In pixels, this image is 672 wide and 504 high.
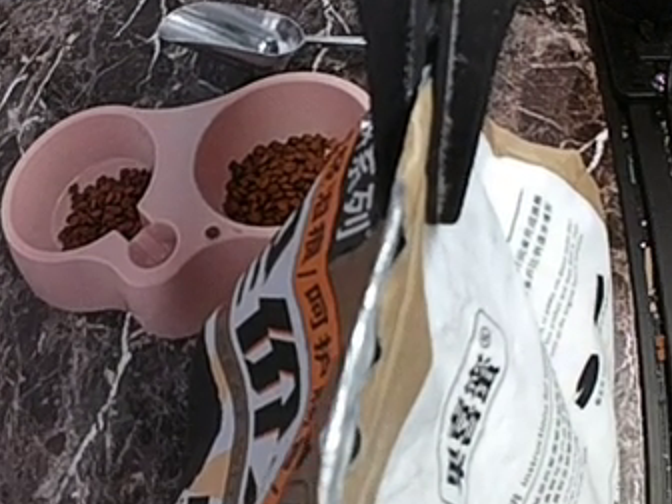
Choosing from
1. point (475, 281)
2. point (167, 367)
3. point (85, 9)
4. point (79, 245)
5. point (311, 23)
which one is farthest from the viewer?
point (85, 9)

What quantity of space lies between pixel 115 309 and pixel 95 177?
11.8 cm

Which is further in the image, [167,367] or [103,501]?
[167,367]

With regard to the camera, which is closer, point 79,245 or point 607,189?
point 607,189

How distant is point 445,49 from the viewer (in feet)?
0.345

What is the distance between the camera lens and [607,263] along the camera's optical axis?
22.0 centimetres

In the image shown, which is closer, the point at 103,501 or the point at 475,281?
the point at 475,281

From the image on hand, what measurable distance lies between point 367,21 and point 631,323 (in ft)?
1.121

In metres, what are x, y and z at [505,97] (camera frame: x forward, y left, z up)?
(0.491, -0.126, 0.114)

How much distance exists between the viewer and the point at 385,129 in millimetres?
112

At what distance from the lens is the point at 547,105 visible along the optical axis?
0.480 m

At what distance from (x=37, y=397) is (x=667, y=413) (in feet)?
1.343

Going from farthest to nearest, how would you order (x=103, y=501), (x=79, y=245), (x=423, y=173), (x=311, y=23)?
1. (x=311, y=23)
2. (x=79, y=245)
3. (x=103, y=501)
4. (x=423, y=173)

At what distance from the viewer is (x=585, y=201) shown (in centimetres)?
20.9

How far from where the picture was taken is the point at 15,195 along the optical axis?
47.6 cm

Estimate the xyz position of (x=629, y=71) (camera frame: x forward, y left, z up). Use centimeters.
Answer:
(47.1, -22.0, 13.4)

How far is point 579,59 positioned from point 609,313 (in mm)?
340

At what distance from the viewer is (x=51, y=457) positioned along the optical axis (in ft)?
1.369

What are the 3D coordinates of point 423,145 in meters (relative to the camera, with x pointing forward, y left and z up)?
(0.110, -0.014, 0.017)

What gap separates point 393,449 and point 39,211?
45.5 cm

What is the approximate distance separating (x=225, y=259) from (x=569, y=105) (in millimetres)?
271

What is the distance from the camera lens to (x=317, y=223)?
0.177m

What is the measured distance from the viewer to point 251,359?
0.203 metres
